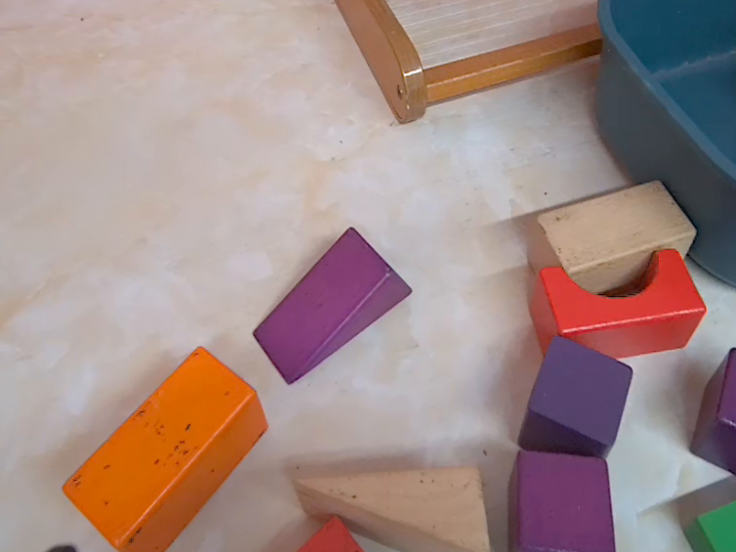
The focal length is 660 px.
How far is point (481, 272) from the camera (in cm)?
29.3
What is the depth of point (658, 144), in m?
0.28
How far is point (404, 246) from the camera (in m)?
0.30
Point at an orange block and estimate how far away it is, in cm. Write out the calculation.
Position in the image: (189, 435)
Opposite edges: (128, 418), (212, 494)
Size in the image = √((212 - 128)² + (494 - 418)²) = 113 px
Actual size ≈ 3.7 cm
Depth = focal length × actual size / size in the image = 660 × 3.7 / 113 = 21.6 cm
